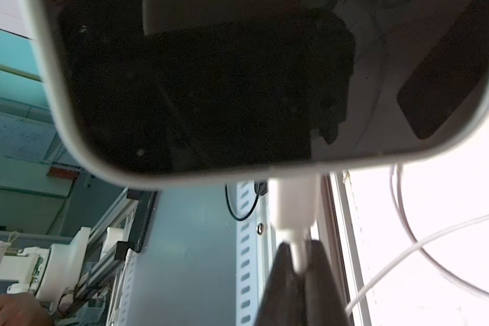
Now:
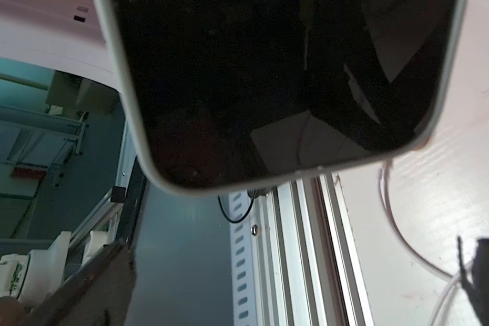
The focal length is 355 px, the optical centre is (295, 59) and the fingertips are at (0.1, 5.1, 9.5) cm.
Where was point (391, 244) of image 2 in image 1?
[405, 248]
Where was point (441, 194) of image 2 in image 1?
[461, 191]
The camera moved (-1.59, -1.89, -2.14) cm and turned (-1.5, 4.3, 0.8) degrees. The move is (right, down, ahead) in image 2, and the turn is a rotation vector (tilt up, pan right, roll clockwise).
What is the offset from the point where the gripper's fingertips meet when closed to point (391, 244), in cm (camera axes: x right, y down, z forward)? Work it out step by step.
In image 1: (405, 248)
Lens distortion: small, but non-square pixels can throw off triangulation
Depth by eye ≈ 25.5 cm
Right of the camera ≈ 6.9 cm
Down from the camera ≈ 12.4 cm
Offset = (right, down, depth) - fingertips = (6.9, 12.4, 25.5) - (0.1, 5.1, 9.5) = (6.8, 7.3, 16.0) cm
Between the fingers? no
